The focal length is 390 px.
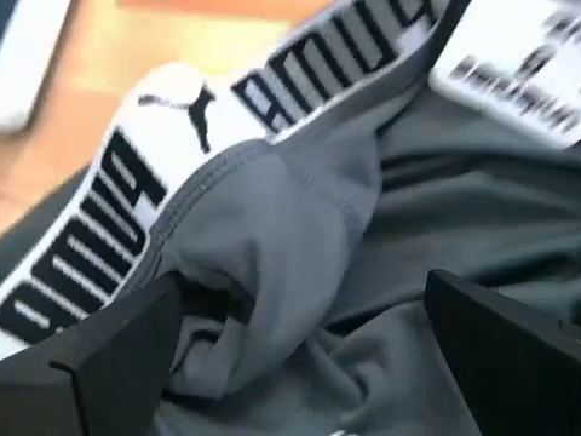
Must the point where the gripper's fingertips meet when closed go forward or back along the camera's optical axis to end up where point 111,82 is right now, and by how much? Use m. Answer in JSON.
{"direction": "forward", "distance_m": 0.074}

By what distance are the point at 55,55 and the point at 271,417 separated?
19.7cm

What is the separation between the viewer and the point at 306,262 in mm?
113

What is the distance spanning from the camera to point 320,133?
12.8cm

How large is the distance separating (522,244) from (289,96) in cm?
8.4

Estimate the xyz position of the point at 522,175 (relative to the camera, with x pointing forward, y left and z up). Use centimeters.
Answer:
(12.1, -7.0, 1.3)

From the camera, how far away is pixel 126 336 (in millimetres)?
72

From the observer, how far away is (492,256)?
12.3 centimetres

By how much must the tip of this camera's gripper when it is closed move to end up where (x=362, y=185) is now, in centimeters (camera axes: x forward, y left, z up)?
(2.0, -1.7, 2.9)

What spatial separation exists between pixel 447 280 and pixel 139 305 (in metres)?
0.073

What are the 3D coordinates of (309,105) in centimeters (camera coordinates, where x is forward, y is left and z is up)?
(12.4, -0.6, 3.5)

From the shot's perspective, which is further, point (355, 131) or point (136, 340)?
point (355, 131)

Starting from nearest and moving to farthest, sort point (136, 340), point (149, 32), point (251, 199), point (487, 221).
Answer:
point (136, 340) → point (251, 199) → point (487, 221) → point (149, 32)

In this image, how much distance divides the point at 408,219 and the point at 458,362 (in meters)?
0.051

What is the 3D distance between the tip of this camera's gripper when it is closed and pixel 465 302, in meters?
0.039

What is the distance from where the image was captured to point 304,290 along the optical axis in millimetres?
112

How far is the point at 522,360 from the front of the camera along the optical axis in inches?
2.90

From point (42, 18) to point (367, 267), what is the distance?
0.183 metres

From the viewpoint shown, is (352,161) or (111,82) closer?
(352,161)

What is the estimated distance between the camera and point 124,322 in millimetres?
72

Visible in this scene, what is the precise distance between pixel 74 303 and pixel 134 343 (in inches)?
1.94

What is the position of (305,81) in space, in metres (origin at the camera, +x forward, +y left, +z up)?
(0.121, -0.005, 0.042)

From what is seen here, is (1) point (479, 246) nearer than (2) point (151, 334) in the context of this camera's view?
No

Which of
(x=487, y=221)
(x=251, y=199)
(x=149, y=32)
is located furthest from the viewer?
(x=149, y=32)

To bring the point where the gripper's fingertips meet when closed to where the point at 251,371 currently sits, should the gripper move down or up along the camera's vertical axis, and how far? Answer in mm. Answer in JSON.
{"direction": "down", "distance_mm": 27}

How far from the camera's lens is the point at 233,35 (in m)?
0.170

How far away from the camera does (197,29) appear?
6.92 inches
